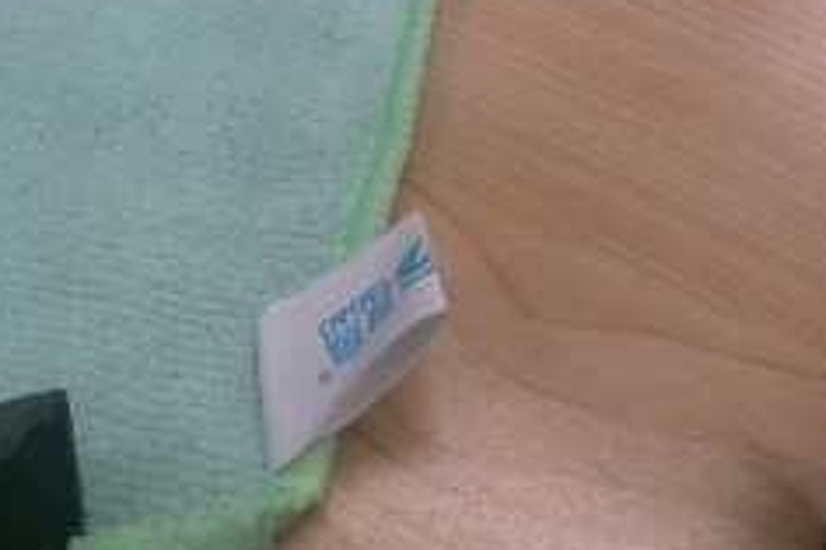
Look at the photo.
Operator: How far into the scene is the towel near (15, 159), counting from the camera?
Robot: 4.9 inches
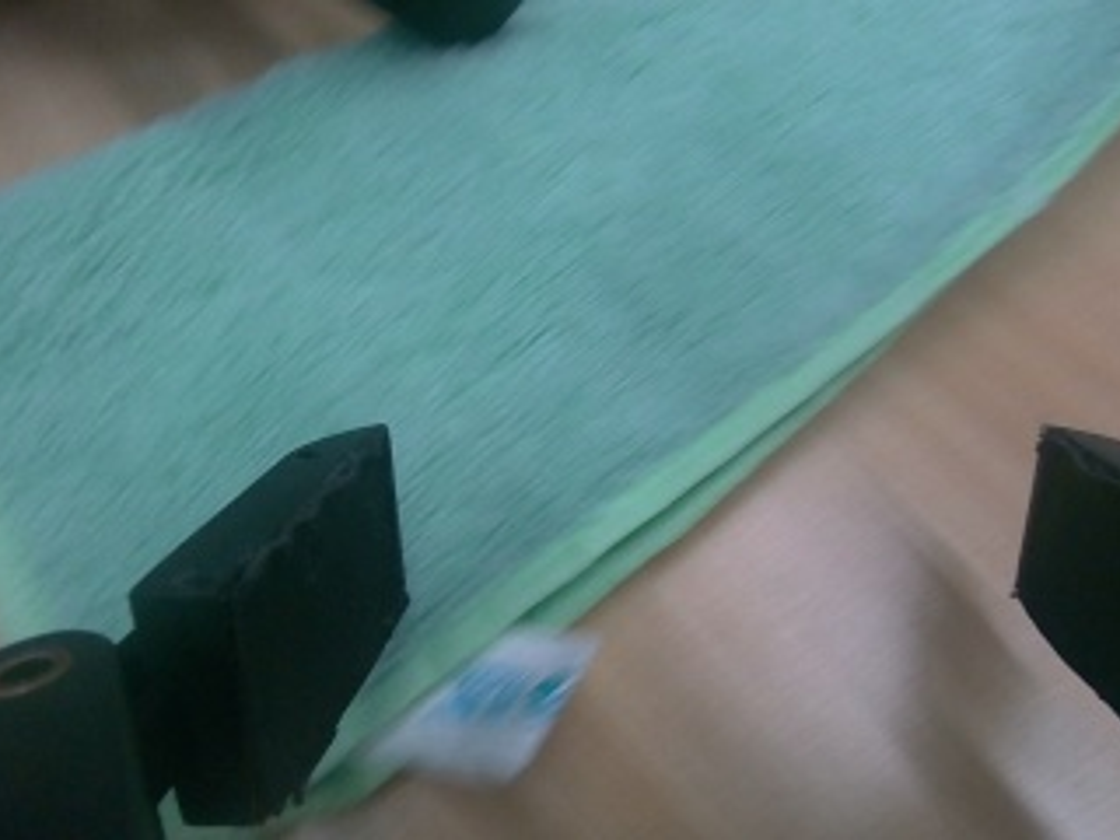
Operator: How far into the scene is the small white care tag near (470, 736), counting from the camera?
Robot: 4.2 inches
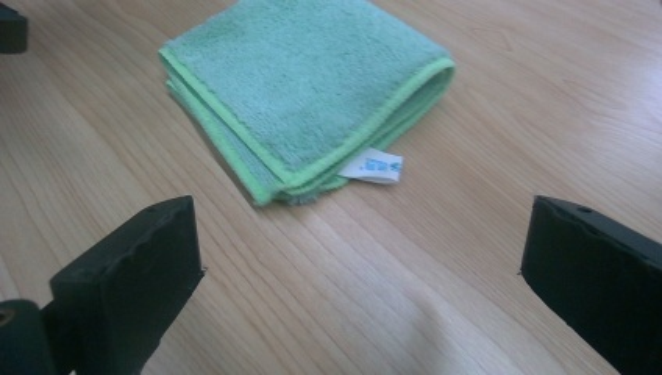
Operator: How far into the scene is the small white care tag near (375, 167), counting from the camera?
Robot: 6.8 inches
